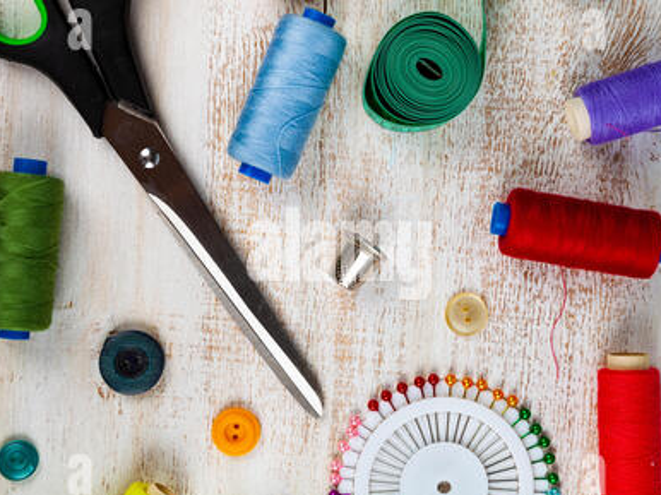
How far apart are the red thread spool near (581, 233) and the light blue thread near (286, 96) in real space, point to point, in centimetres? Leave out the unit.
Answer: 11.5
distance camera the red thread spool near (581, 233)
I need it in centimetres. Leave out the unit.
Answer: 40.1
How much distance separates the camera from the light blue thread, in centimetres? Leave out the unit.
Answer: 39.3
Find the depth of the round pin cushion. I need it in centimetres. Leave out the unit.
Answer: 42.0
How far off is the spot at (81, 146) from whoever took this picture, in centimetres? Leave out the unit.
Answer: 41.4
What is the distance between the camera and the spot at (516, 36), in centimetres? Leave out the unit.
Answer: 41.9
